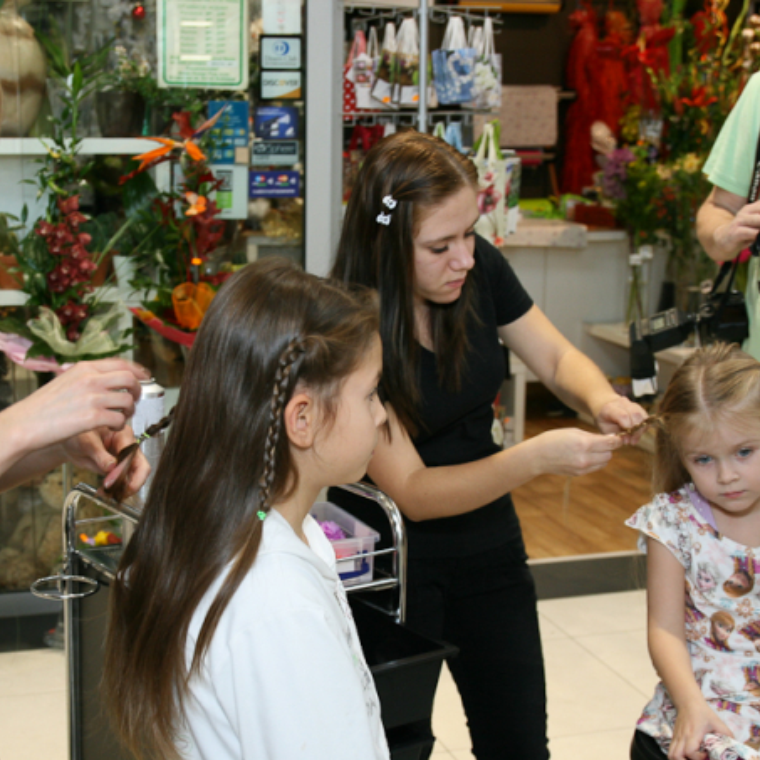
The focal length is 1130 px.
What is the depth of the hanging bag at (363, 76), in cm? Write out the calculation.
Edge pixels: (358, 30), (364, 110)
True span: about 29.2 cm
Span in the image = sqrt((364 - 358)^2 + (110 - 30)^2) = 80 px
Depth = focal length * true span / span in the image = 1130 * 29.2 / 80 = 412.4 cm
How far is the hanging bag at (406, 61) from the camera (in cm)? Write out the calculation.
Edge pixels: (407, 17), (405, 106)
True span: about 31.5 cm
Span in the image = sqrt((407 - 405)^2 + (106 - 17)^2) = 89 px
Depth = focal length * true span / span in the image = 1130 * 31.5 / 89 = 399.9 cm
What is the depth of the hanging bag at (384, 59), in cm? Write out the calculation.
Edge pixels: (388, 21), (385, 104)
True span: about 29.6 cm
Span in the image = sqrt((388 - 385)^2 + (104 - 21)^2) = 83 px
Depth = focal length * true span / span in the image = 1130 * 29.6 / 83 = 403.0 cm
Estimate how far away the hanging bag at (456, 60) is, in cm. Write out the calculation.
Edge pixels: (453, 16), (453, 104)
True span: about 31.5 cm
Span in the image = 104 - 16 = 88 px
Depth = focal length * true span / span in the image = 1130 * 31.5 / 88 = 404.5 cm
